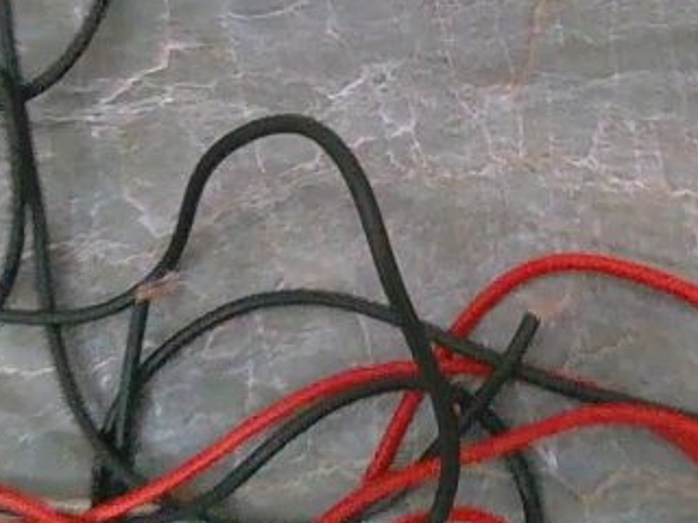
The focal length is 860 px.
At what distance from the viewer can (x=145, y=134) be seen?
0.626 ft

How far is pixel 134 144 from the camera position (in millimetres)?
191

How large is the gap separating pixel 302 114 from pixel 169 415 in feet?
0.226

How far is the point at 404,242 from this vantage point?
0.172 meters

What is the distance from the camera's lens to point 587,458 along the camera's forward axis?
0.158 m

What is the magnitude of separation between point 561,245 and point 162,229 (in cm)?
8.5

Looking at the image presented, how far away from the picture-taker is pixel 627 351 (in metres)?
0.157

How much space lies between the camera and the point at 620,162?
0.161 meters

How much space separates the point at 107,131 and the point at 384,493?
9.9 cm

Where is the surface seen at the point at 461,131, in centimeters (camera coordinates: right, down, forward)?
(2.3, -2.6, 17.0)

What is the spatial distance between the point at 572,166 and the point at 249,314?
7.2 centimetres

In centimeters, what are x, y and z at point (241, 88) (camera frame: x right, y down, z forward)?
(-2.3, -3.7, 18.5)

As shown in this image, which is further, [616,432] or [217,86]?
[217,86]

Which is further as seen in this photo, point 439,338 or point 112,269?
point 112,269

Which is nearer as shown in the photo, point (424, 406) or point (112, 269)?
point (424, 406)

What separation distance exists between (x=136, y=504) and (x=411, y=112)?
9.6cm

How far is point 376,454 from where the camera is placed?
167 mm

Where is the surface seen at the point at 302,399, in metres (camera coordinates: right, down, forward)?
(-0.009, 0.027, 0.167)

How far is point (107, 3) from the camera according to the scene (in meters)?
0.195

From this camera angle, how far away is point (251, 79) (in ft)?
0.606

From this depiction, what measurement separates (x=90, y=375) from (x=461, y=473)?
8.3cm
